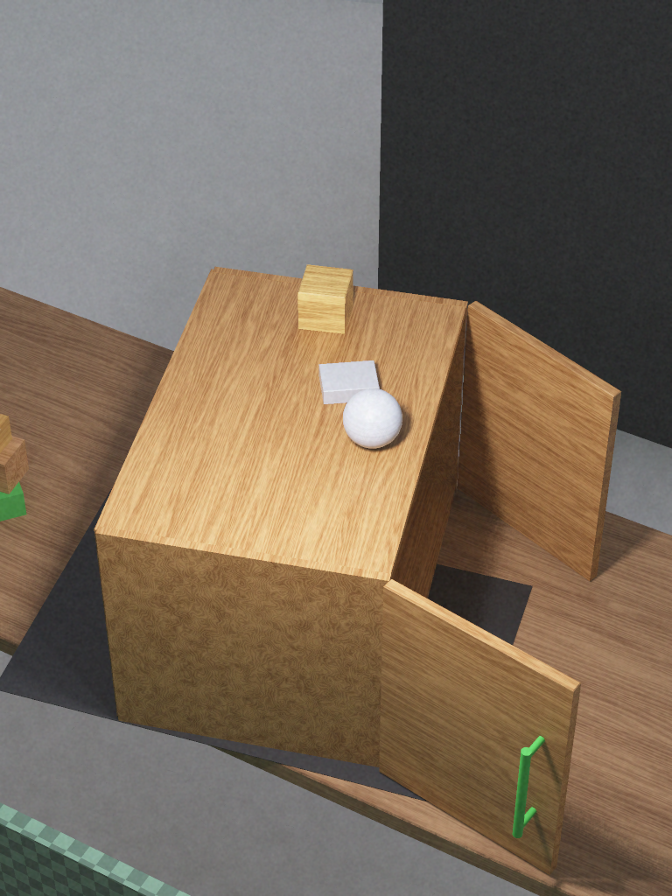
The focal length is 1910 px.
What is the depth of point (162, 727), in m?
2.242
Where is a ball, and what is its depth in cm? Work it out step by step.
Pixel: (372, 418)
Opposite edges: (372, 388), (372, 448)
Span in pixels = 448 - 388 = 60 px
Actual span ≈ 6.6 cm
Depth = focal length · actual span / span in pixels = 1910 · 6.6 / 60 = 210.1 cm
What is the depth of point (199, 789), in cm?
322.1
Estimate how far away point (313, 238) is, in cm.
436.6
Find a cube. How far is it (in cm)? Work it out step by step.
Pixel: (325, 298)
Opposite edges: (321, 331), (328, 267)
Span in pixels = √((328 - 321)² + (331 - 267)²) = 64 px
Actual span ≈ 7.7 cm
Depth = focal length · actual span / span in pixels = 1910 · 7.7 / 64 = 229.8 cm
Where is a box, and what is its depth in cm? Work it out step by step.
Pixel: (346, 380)
Opposite edges: (321, 384), (377, 380)
Span in pixels = √((377 - 321)² + (384 - 380)²) = 56 px
Actual span ≈ 6.6 cm
Depth = focal length · actual span / span in pixels = 1910 · 6.6 / 56 = 225.1 cm
